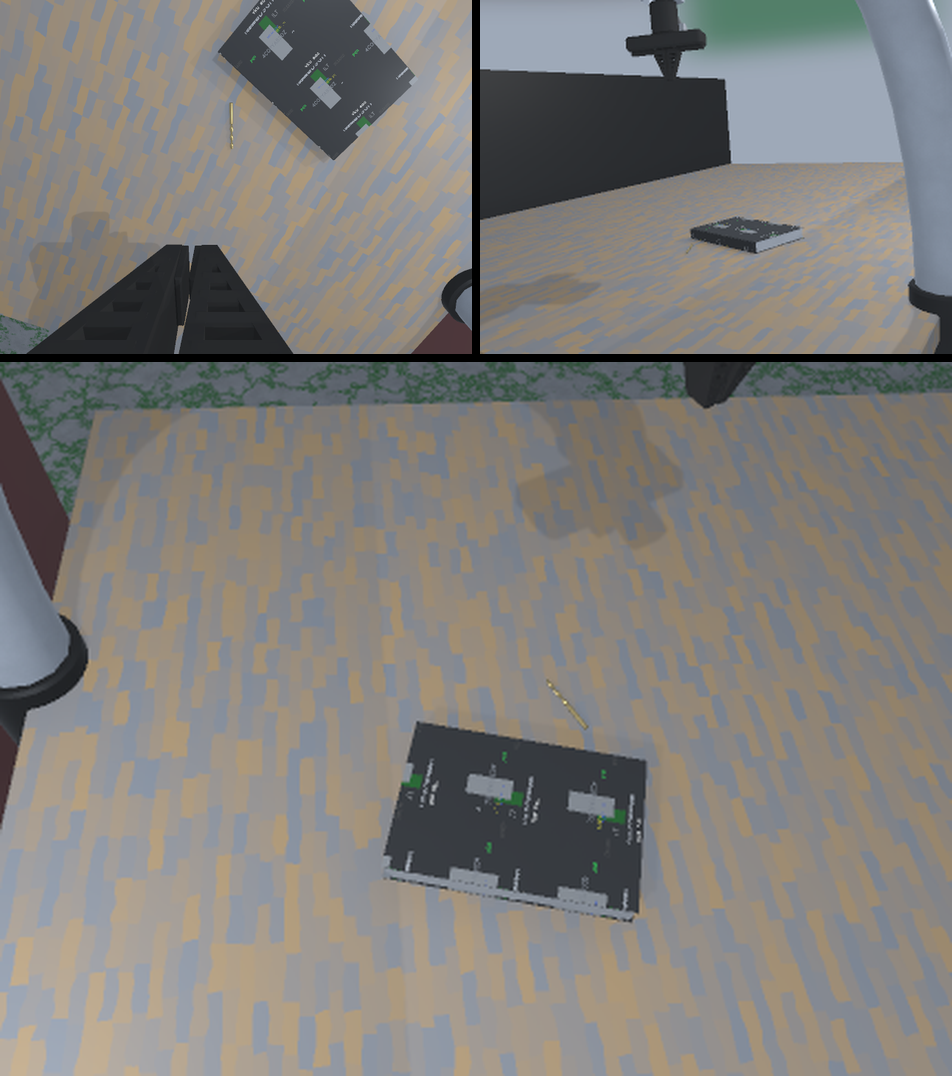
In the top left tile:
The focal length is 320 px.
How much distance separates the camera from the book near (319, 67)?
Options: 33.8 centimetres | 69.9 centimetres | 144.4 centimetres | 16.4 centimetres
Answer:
33.8 centimetres
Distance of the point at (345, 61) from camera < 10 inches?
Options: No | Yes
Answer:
No
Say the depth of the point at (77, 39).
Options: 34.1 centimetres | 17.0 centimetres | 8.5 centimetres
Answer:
34.1 centimetres
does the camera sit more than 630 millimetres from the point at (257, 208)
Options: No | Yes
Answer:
No
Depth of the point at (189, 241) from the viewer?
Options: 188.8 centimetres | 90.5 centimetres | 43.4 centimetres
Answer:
43.4 centimetres
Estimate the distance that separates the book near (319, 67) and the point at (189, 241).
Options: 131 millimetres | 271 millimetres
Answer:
271 millimetres
